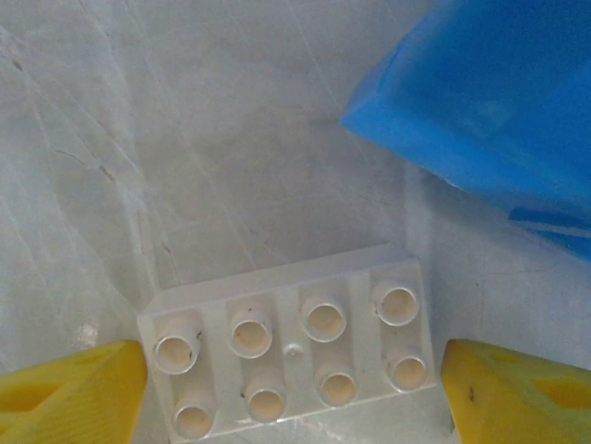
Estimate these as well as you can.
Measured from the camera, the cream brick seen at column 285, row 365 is 8.1 centimetres away.
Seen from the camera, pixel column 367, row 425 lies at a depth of 10.5 centimetres.
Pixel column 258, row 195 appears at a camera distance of 9.4 centimetres.
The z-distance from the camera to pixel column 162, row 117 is 9.0 centimetres.
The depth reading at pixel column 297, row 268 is 9.2 centimetres.
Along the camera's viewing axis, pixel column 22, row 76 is 8.7 centimetres out.
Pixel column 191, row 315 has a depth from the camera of 8.0 centimetres.
